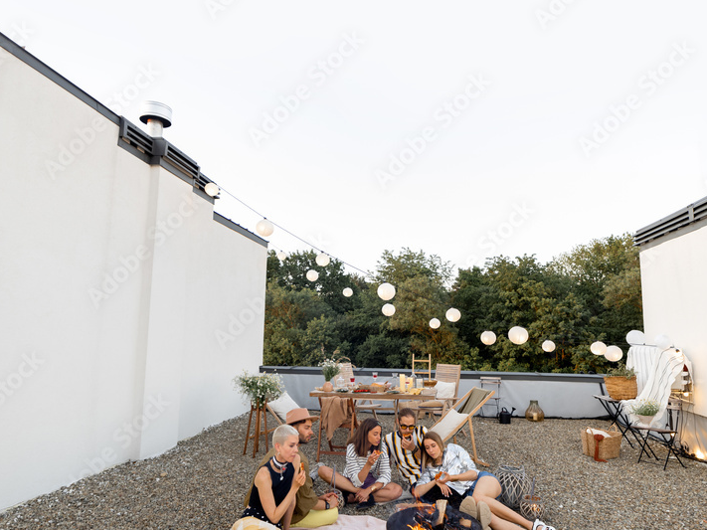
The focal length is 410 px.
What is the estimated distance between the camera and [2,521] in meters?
3.01

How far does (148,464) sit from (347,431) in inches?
133

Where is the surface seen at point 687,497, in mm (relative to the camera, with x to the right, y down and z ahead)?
(3200, 2238, 3656)

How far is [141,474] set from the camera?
166 inches

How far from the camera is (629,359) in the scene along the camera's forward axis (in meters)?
5.96

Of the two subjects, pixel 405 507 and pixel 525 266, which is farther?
pixel 525 266

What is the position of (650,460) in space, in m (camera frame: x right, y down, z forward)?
(3.78, 2.50, 4.89)

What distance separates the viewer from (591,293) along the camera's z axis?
576 inches

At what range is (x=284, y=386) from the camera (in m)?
8.86

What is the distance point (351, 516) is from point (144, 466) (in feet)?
8.69

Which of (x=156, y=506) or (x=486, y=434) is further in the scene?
(x=486, y=434)

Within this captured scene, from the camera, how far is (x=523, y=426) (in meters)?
7.03

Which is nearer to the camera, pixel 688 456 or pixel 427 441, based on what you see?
pixel 427 441

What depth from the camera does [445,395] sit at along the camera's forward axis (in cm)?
654

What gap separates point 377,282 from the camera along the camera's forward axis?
17.5 metres

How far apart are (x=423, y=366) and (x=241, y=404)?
8.92 metres

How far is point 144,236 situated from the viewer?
5.05 metres

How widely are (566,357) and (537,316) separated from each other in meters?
1.66

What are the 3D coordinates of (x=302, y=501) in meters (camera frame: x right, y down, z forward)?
(-0.38, 1.78, 2.93)

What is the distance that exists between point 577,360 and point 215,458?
40.0 ft

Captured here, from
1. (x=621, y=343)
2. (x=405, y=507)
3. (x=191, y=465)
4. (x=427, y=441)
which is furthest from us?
(x=621, y=343)

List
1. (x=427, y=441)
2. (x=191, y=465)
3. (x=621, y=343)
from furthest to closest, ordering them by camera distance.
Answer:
1. (x=621, y=343)
2. (x=191, y=465)
3. (x=427, y=441)

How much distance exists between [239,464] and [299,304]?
1493 cm
